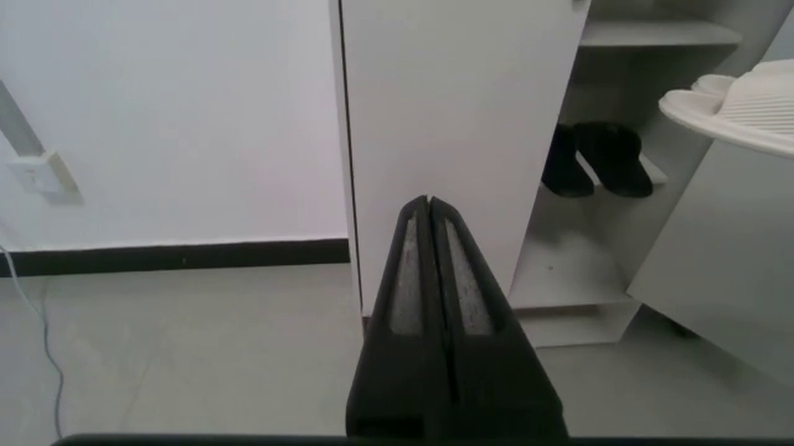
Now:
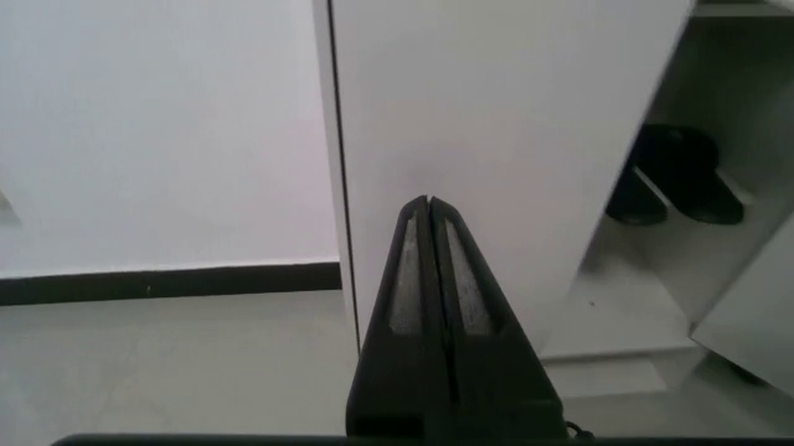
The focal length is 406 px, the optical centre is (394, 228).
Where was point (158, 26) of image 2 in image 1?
[207, 46]
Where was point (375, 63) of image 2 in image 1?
[376, 81]
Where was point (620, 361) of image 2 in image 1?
[577, 316]
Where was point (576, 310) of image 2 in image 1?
[536, 271]
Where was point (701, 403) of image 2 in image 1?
[641, 349]
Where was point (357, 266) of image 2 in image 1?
[363, 223]
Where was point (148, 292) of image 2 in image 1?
[183, 264]
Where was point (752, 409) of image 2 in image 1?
[681, 353]
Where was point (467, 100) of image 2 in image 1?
[436, 105]
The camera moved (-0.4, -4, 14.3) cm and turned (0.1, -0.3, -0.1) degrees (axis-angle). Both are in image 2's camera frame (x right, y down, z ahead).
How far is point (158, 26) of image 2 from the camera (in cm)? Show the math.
In image 1: (207, 46)
Lens distortion: small
Without the rotation = (207, 46) rotated by (-0.1, 0.3, 0.1) degrees = (210, 47)
Parallax in x = 210 − 158 = 52 px
Pixels from centre = 210 − 394 = -184 px
Depth = (focal length × move right − pixels from centre × move ahead) / parallax = (406 × (-0.4) − (-184) × 14.3) / 52 = (-162.4 − (-2631.2)) / 52 = 2468.8 / 52 = 47.5 cm
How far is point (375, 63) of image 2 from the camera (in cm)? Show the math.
In image 1: (376, 81)
Lens distortion: small
Without the rotation = (376, 81) rotated by (-0.1, 0.3, 0.1) degrees = (378, 82)
Parallax in y = 82 − 63 = 19 px
Pixels from centre = 82 − 228 = -146 px
Depth = (focal length × move down − pixels from centre × move ahead) / parallax = (406 × (-4) − (-146) × 14.3) / 19 = (-1624 − (-2087.8)) / 19 = 463.8 / 19 = 24.4 cm
